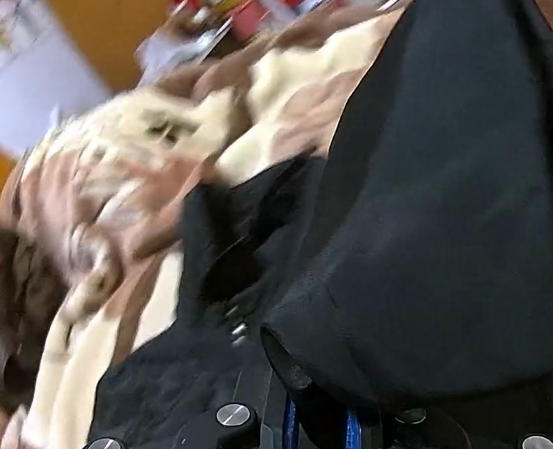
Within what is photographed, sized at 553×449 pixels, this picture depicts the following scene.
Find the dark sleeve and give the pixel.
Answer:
(454, 213)

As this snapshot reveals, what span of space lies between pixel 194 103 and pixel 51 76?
5.275 ft

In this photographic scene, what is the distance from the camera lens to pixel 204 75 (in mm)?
1070

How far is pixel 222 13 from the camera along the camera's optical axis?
223.6 centimetres

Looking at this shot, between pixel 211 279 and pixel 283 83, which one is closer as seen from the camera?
pixel 211 279

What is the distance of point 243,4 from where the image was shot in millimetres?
2271

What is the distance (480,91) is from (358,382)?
6.1 cm

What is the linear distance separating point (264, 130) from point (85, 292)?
45.7 centimetres

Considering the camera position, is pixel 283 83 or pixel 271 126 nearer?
pixel 271 126

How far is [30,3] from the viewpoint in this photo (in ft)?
6.530

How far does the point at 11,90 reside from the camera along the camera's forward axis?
179.2cm

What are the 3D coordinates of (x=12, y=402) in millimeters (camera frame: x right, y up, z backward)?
(-540, -350, -666)

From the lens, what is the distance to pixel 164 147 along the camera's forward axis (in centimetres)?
85.9

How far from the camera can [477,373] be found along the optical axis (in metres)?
0.064

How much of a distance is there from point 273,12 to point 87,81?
1234mm

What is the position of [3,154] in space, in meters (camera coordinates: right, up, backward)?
(-1.231, 0.313, -1.570)

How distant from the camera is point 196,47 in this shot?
1892 millimetres

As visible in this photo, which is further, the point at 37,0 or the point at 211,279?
the point at 37,0
